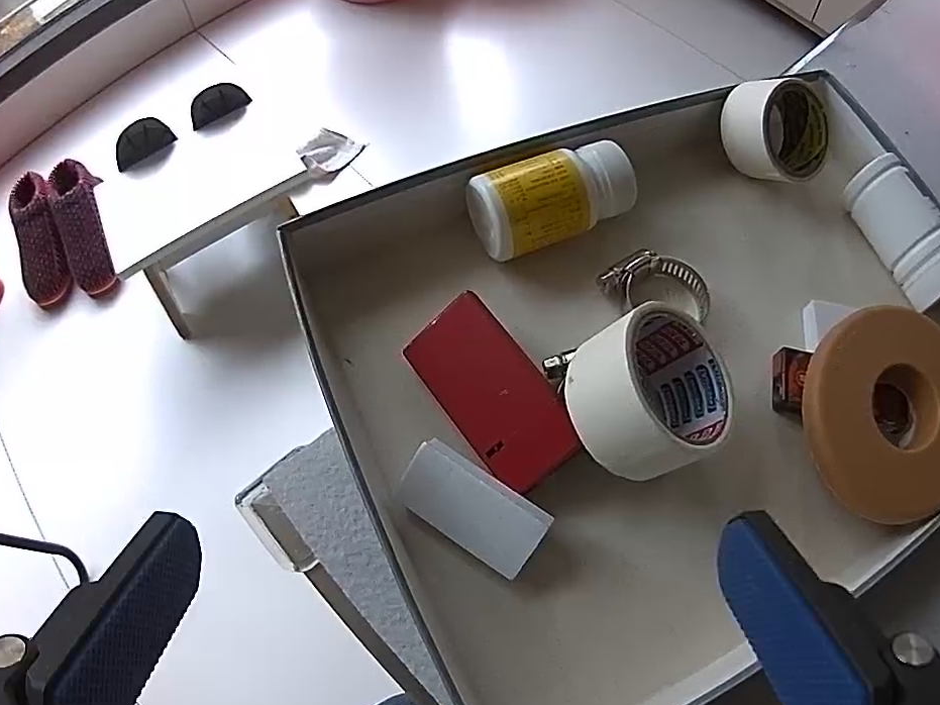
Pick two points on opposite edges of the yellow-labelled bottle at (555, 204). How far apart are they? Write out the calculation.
True size ≈ 3.5 cm
Edge pixels: (539, 154), (567, 240)
Size in the image = √((567 − 539)² + (240 − 154)²) = 90 px
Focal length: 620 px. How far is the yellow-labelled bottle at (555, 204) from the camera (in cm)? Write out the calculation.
Distance = focal length × true size ÷ size in the image = 620 × 3.5 ÷ 90 = 24.1 cm
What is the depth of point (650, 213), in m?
0.259
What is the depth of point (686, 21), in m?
1.157
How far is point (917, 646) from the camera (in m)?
0.060
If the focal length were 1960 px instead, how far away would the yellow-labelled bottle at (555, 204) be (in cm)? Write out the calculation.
Distance = focal length × true size ÷ size in the image = 1960 × 3.5 ÷ 90 = 76.2 cm
